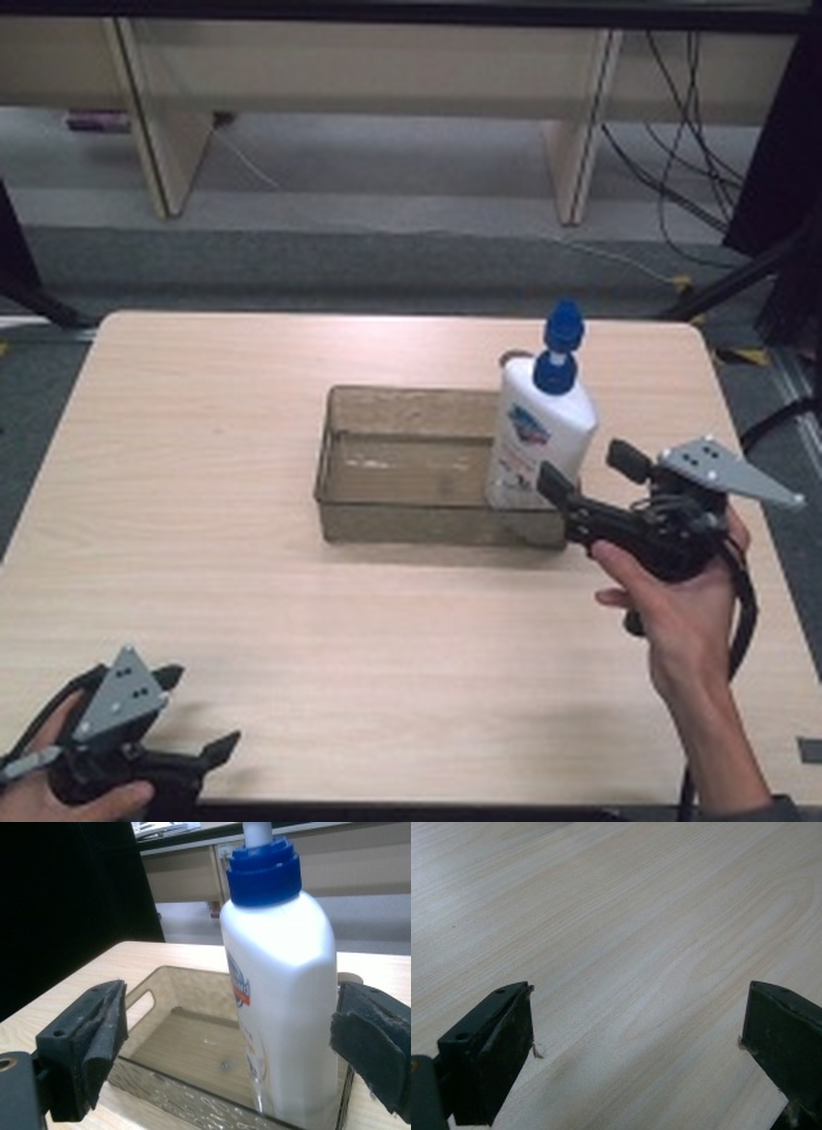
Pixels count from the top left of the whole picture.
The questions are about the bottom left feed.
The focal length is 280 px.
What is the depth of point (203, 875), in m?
1.76
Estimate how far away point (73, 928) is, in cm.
142.8
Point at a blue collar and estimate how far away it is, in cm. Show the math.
Location: (265, 862)
Endpoints: (229, 879), (299, 867)
Span in the image = sqrt((299 - 229)^2 + (879 - 867)^2) = 71 px
Physical span ≈ 3.4 cm
Distance from the camera = focal length * physical span / span in the image = 280 * 3.4 / 71 = 13.4 cm
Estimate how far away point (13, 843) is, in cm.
116.1
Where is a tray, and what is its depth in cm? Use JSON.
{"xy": [189, 1099], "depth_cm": 23.5}
